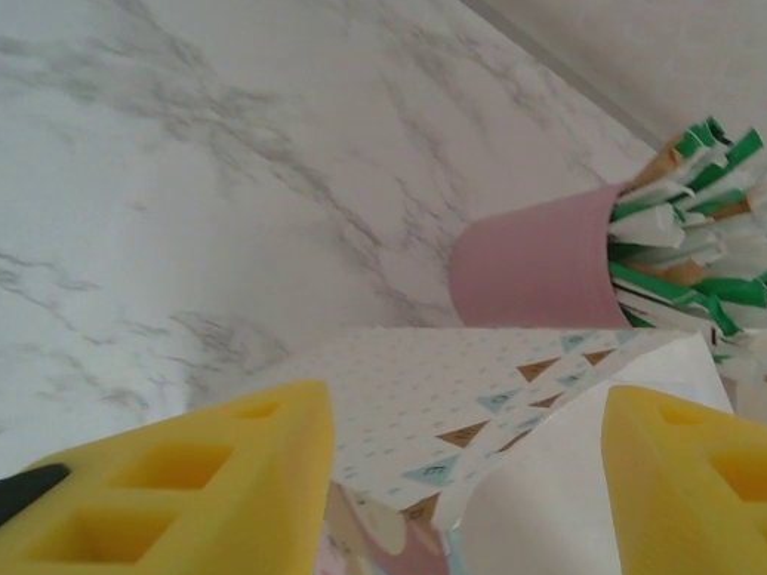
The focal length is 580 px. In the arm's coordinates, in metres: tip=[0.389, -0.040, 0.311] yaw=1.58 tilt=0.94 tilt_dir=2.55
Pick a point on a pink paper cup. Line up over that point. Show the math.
Pink paper cup: at (533, 270)
Where the gripper would land: (150, 374)
Error right in the image ~ 0.209 m
Error up in the image ~ 0.070 m
Image right, in the arm's axes = (cos(yaw), sin(yaw)) = (cos(1.58), sin(1.58)) = (-0.009, 1.000)
Image up, in the arm's axes = (-sin(yaw), cos(yaw)) = (-1.000, -0.009)
Move = error right * image right + error up * image up = 0.209 * (-0.009, 1.000) + 0.070 * (-1.000, -0.009) = (-0.072, 0.208) m
New position = tip + move = (0.389, -0.040) + (-0.072, 0.208) = (0.317, 0.168) m
Length of the move = sqrt((-0.072)**2 + 0.208**2) = 0.220 m
Lined up before the move (within 0.02 m)? 0.220 >= 0.02, so no
